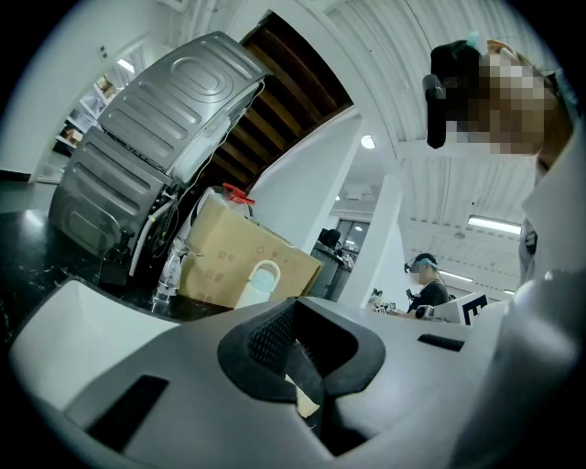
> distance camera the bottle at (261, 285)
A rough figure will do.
approx. 0.41 meters
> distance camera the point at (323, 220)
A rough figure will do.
approx. 1.00 meters
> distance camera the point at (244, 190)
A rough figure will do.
approx. 2.31 meters
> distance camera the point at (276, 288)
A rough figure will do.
approx. 0.56 meters
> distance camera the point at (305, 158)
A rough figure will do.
approx. 1.58 meters
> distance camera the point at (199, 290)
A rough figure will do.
approx. 0.38 meters
